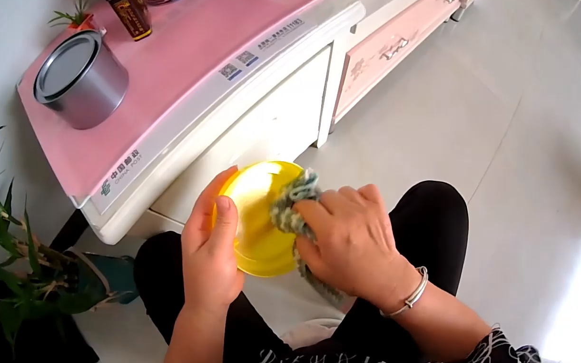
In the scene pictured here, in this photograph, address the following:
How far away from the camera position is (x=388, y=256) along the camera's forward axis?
0.789ft

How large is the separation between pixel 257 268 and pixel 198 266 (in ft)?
0.253

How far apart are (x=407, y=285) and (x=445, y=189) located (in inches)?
7.49

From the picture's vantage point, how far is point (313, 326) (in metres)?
0.511

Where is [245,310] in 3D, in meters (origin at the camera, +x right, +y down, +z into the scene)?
(-0.066, 0.195, 0.410)

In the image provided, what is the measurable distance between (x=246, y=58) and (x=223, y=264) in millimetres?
216

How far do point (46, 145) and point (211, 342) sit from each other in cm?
31.2

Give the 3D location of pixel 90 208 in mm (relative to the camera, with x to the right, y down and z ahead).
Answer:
(-206, 22, 251)

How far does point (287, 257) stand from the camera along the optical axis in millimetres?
302

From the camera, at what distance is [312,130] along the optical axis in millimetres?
664

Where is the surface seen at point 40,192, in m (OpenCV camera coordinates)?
(-0.683, 0.005, 0.586)

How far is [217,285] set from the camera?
0.233m

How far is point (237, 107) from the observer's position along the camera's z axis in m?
0.317

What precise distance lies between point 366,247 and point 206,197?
14.6 cm

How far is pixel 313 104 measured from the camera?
0.538 m

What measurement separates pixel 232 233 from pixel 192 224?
0.037 meters

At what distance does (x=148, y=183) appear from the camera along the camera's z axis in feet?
0.872

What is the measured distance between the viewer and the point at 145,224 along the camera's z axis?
1.184 ft
